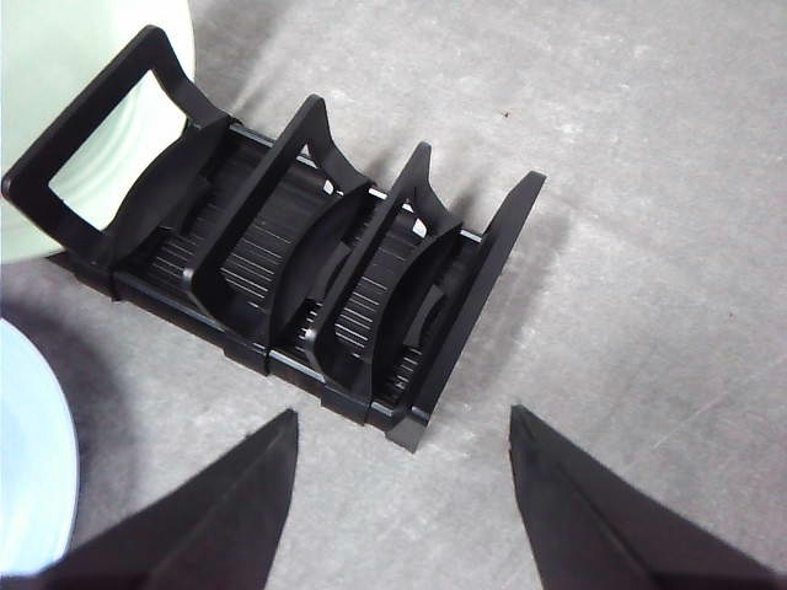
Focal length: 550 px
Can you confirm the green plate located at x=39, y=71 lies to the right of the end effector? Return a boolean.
False
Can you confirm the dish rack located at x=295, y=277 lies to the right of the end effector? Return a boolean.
False
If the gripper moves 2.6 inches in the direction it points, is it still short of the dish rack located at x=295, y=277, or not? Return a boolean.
True
